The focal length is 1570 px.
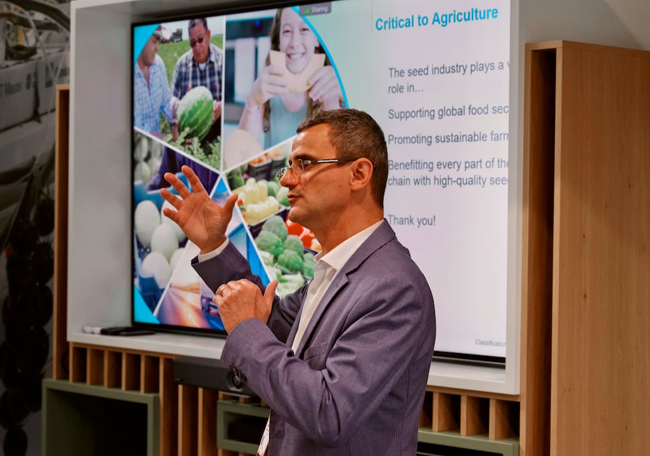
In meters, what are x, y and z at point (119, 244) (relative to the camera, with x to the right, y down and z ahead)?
(-0.99, 0.08, 7.62)

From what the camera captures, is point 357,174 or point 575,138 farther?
point 575,138

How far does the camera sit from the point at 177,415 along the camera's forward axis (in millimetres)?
7084

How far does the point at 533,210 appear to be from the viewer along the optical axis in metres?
5.27

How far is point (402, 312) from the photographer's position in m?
3.33

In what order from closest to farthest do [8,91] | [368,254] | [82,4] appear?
[368,254] < [82,4] < [8,91]

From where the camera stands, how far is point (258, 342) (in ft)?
10.7

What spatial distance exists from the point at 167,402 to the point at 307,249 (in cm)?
104

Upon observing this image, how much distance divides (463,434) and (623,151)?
113 cm

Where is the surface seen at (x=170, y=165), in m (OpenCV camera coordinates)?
(-0.72, -0.29, 7.37)

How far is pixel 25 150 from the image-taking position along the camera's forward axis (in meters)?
9.17

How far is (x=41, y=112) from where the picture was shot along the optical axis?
30.1 feet

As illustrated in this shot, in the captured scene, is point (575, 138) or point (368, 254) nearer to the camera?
point (368, 254)

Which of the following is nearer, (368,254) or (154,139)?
(368,254)

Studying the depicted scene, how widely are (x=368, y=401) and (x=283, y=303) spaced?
125cm

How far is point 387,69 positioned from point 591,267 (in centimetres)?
133

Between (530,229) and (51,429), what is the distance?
3180mm

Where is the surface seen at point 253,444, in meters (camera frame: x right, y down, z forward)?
(-0.29, 0.88, 6.37)

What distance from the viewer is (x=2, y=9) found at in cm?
905

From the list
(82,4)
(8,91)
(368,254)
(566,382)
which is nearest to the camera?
(368,254)

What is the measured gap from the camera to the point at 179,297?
24.0 feet

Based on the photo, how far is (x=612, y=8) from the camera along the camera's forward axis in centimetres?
576

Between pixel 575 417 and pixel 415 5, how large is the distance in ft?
5.76
